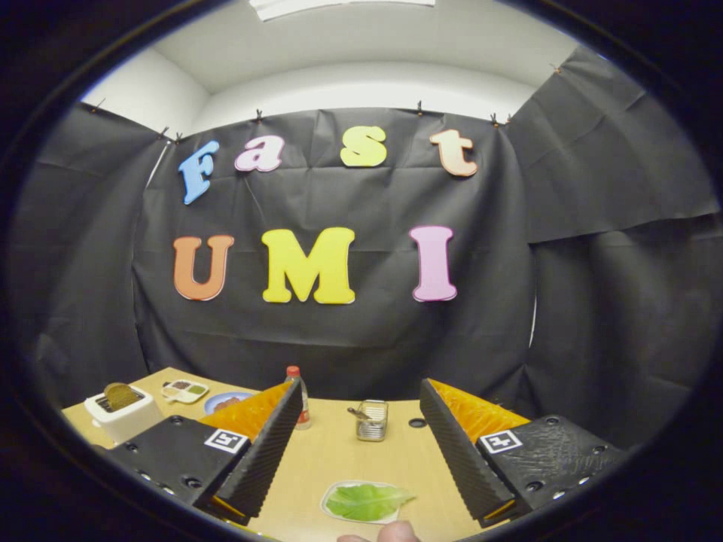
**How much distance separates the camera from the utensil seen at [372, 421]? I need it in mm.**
502

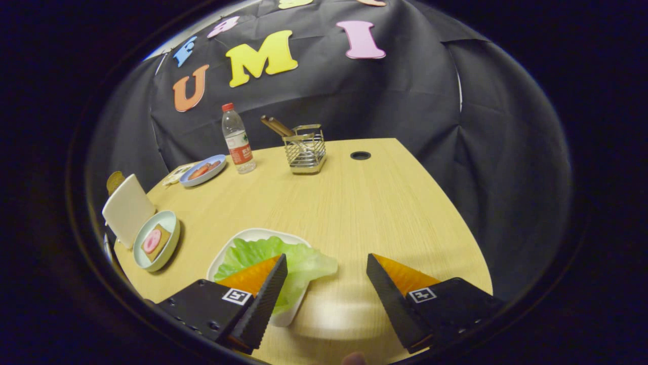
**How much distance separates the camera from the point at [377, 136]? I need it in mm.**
686

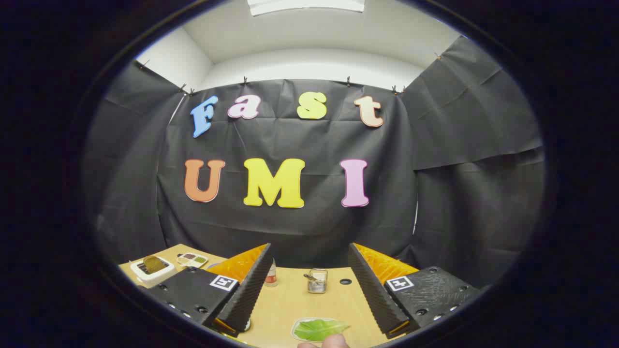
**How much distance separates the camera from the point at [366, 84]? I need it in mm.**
981

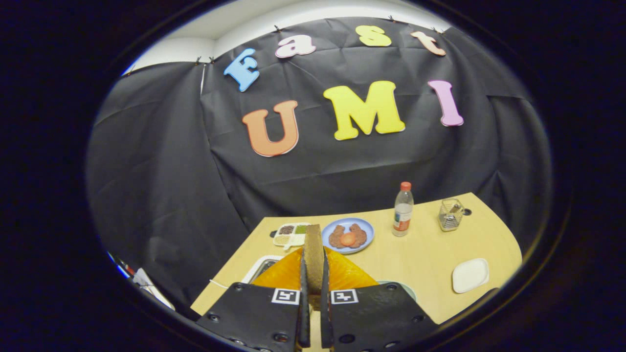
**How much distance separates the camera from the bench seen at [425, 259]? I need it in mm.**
344

